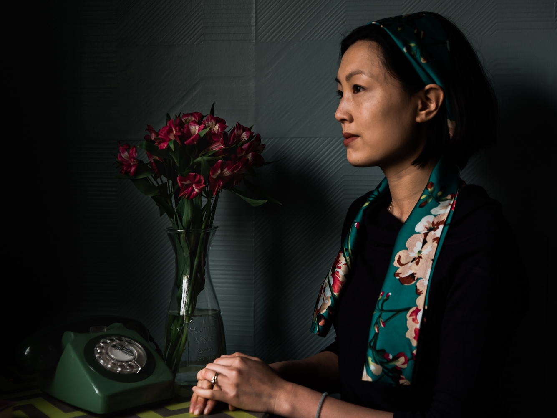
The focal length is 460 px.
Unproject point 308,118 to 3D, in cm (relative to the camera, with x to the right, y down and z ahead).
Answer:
(8, -24, 124)

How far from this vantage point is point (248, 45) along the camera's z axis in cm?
124

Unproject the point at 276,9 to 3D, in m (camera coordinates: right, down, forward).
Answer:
(-0.01, -0.53, 1.23)

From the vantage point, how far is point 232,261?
50.2 inches

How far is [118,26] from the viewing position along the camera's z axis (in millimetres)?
1268

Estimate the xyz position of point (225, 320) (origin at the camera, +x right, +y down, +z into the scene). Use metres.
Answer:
(-0.15, 0.31, 1.29)

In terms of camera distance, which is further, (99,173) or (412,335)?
(99,173)

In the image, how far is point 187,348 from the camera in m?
1.01

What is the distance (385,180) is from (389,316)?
1.13ft

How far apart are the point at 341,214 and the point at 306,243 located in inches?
4.9

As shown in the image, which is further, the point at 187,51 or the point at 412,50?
the point at 187,51

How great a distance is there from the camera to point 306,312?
1.26 metres

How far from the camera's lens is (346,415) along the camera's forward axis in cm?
82

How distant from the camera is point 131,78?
4.18 feet

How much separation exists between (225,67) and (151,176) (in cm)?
39

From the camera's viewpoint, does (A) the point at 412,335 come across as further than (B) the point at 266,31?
No

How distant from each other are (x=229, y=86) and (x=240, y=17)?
19cm

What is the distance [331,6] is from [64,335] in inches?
40.2

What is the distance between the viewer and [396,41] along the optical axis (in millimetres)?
860

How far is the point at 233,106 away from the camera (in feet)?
4.11

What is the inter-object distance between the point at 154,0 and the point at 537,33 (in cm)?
100
